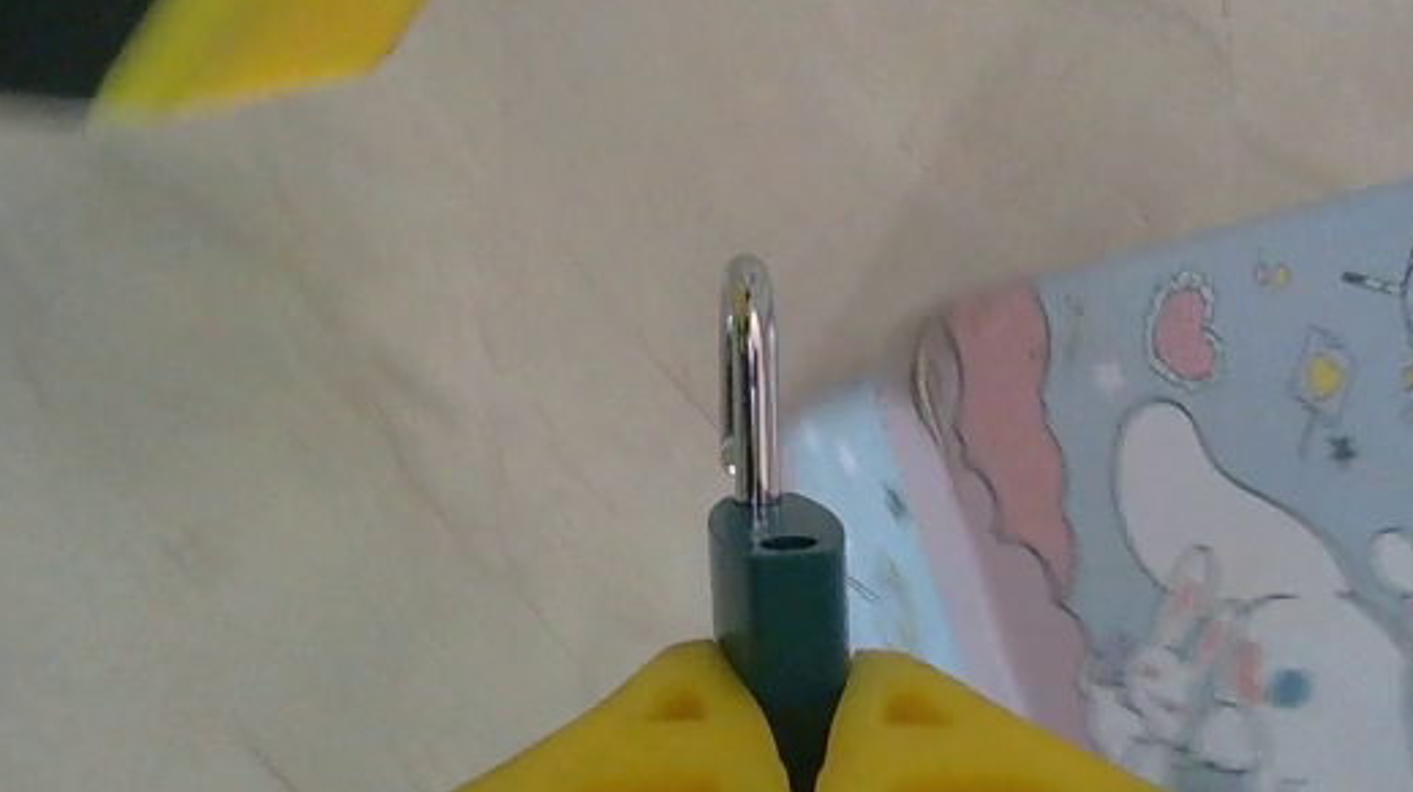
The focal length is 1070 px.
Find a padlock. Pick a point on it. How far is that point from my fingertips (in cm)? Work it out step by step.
Where the fingertips would meet: pixel (804, 722), depth ≈ 9.3 cm
Padlock: pixel (769, 602), depth ≈ 8.5 cm
Ahead = object depth - fingertip depth = 8.5 - 9.3 = -0.8 cm
Right of the fingertips ≈ -0.3 cm
Down from the fingertips ≈ -1.2 cm
Distance = √(ahead² + right² + down²) = √((-0.8)² + (-0.3)² + (-1.2)²) = 1.5 cm
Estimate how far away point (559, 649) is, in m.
0.202
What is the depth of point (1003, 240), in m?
0.256
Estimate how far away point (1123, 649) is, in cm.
15.6
